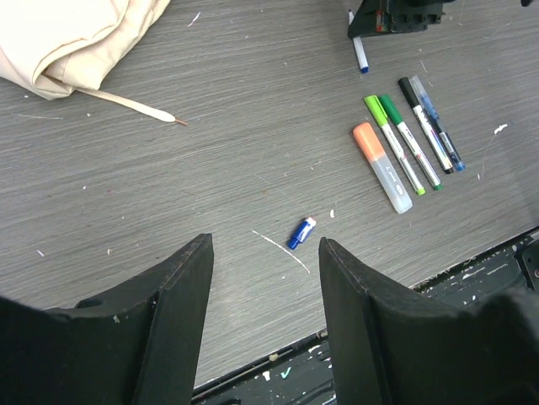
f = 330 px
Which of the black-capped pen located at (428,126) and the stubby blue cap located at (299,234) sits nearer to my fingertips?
the stubby blue cap
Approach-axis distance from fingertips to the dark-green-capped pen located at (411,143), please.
245 mm
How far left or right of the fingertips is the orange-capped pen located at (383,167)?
right: 138 mm
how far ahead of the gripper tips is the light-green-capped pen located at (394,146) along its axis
236 mm
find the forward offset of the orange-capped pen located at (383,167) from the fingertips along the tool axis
202 mm
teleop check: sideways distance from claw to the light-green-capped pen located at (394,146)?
right: 158 mm
